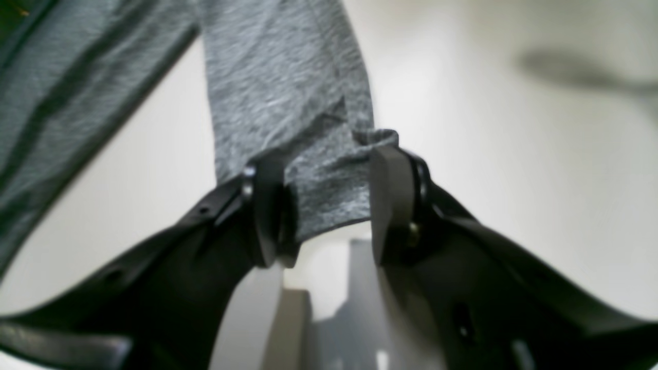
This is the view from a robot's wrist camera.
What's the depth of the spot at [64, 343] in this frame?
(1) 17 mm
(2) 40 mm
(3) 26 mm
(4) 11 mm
2
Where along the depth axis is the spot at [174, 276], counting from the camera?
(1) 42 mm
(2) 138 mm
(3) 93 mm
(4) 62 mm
4
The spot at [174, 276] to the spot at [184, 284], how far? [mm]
5 mm
